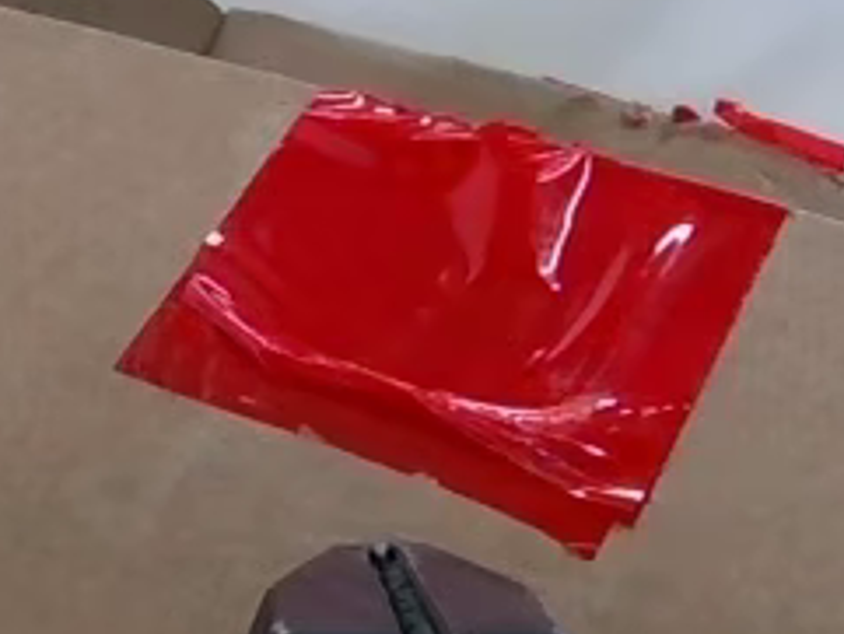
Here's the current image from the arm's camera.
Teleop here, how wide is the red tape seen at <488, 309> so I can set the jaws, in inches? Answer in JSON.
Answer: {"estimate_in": 1.8}
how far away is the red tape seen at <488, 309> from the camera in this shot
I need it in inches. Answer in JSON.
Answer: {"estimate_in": 4.8}
